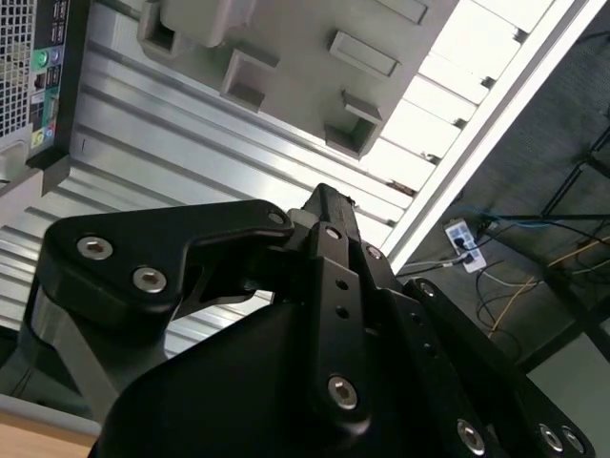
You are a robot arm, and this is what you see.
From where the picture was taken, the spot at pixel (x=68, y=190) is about 0.391 m away.
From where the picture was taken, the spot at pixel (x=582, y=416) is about 1.388 m away.
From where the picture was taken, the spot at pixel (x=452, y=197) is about 0.379 m away.
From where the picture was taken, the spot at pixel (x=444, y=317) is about 0.111 m away.
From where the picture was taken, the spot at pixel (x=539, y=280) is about 1.415 m away.
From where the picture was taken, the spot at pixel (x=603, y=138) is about 1.137 m away.
